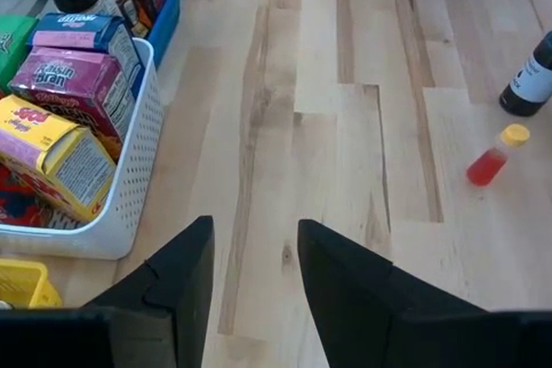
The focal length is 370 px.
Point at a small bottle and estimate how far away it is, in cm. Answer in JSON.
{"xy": [485, 168], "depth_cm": 30.8}
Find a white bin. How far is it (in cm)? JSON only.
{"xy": [101, 240], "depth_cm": 26.6}
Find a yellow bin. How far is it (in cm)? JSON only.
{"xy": [12, 278], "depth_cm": 27.7}
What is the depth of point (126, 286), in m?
0.066
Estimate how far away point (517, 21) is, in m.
0.422
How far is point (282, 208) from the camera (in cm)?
32.9
